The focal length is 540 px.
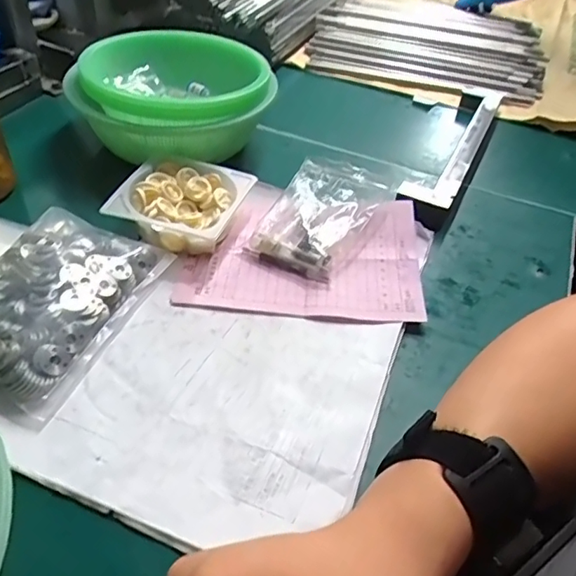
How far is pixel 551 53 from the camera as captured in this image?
712 millimetres

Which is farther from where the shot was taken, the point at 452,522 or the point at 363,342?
the point at 363,342

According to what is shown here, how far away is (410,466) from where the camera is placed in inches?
9.35

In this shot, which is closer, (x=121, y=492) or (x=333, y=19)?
(x=121, y=492)

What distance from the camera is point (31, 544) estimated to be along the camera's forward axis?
258 mm

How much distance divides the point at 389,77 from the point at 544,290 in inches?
15.53

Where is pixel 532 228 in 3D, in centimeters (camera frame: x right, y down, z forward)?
(21.3, -5.2, 47.1)

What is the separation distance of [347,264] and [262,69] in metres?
0.212

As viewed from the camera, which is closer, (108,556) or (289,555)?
(289,555)

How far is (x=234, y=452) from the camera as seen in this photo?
0.298 m

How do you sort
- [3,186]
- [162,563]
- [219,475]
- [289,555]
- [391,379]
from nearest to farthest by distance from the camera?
1. [289,555]
2. [162,563]
3. [219,475]
4. [391,379]
5. [3,186]

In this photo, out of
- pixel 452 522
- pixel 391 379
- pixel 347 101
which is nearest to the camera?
pixel 452 522

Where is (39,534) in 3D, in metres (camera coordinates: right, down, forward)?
(-0.120, 0.119, 0.262)

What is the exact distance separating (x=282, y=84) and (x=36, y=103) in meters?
0.318

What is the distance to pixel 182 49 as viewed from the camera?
1.744ft

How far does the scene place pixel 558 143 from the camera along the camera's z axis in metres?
0.596

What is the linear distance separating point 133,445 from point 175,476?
0.102 ft

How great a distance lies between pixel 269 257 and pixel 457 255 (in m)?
0.155

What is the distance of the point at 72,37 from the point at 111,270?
41.5cm

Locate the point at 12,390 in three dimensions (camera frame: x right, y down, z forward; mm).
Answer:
(-155, 58, 304)

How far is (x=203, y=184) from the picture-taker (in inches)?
17.04

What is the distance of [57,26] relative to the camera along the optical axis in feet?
2.084

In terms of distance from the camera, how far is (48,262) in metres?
0.366
